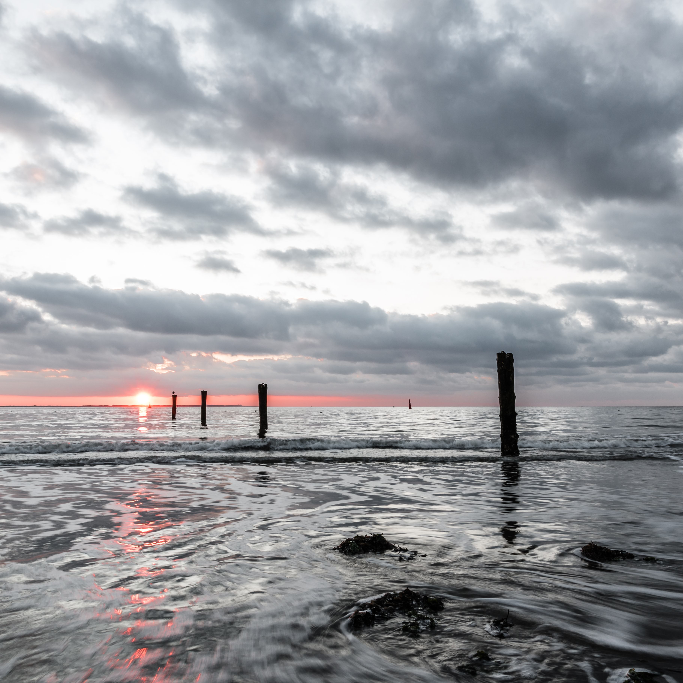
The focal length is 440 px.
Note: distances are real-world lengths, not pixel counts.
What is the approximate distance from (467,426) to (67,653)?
44.7m

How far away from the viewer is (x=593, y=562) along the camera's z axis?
5051 millimetres

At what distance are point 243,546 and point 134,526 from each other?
2109 millimetres

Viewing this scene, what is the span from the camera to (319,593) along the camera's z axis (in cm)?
407

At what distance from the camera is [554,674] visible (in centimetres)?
271

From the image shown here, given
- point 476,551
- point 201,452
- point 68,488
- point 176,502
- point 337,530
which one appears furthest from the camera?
point 201,452

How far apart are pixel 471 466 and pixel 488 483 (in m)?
3.79

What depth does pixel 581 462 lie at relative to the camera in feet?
53.5

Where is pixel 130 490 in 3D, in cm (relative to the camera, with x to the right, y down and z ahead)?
(-471, 333, 988)

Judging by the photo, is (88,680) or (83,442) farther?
(83,442)

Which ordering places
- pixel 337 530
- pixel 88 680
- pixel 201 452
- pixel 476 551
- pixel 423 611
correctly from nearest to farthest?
1. pixel 88 680
2. pixel 423 611
3. pixel 476 551
4. pixel 337 530
5. pixel 201 452

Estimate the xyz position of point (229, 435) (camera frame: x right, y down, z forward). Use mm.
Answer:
(-7807, 6558, 30766)

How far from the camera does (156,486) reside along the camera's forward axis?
1044 centimetres

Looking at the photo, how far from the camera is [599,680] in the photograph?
266 centimetres

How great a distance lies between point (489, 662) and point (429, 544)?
2.92 metres

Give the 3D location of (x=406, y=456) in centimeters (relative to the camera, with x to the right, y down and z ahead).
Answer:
(257, 456, 1758)

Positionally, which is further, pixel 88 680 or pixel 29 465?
pixel 29 465

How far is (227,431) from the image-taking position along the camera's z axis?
36.0 m

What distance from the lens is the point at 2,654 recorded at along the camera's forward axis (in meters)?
2.95

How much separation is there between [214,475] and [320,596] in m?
9.45

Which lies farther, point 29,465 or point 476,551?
point 29,465

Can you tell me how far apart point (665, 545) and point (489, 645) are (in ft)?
14.1

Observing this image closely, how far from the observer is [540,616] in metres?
3.57
